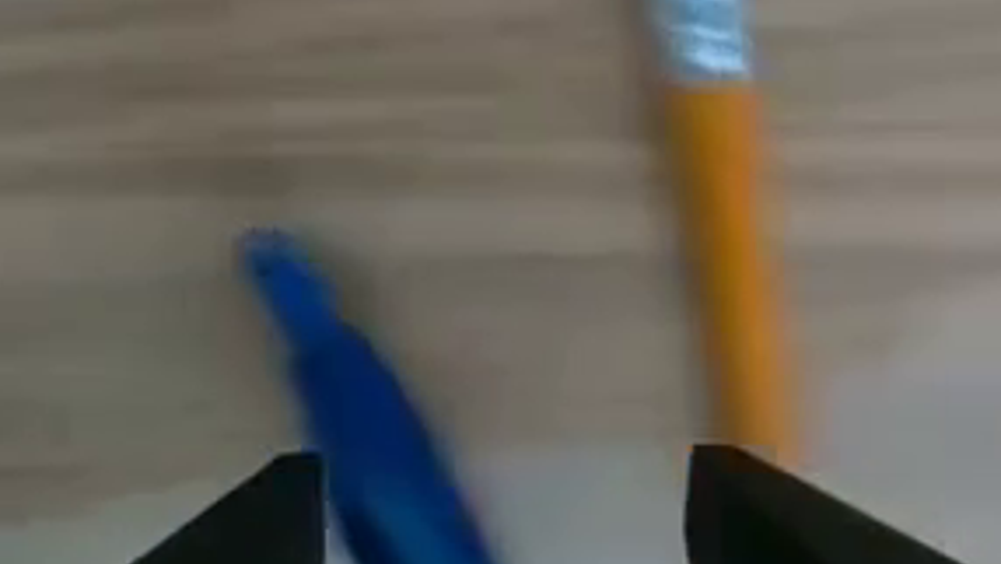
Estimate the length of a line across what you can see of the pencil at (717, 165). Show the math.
Physical size: about 1.0 cm
Edges: (678, 172), (768, 158)
Size in pixels = sqrt((768 - 678)^2 + (172 - 158)^2) = 91 px
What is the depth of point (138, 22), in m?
0.109
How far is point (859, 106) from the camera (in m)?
0.119
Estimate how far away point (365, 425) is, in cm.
12.2
